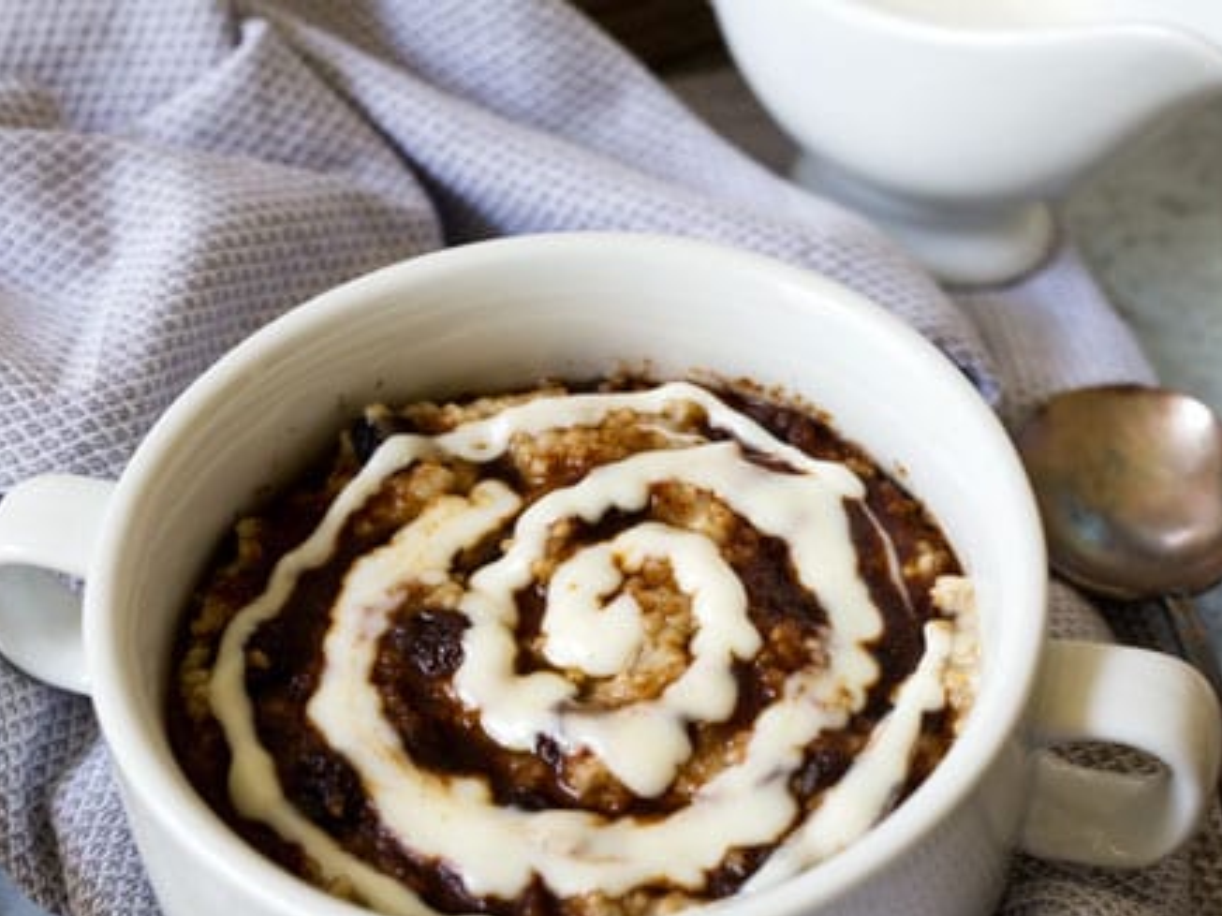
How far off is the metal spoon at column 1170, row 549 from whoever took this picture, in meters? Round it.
0.51m
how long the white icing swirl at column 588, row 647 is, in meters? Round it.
0.10m
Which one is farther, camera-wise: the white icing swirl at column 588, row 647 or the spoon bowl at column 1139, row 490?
The spoon bowl
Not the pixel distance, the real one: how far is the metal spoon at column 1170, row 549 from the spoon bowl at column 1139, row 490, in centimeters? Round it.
1cm
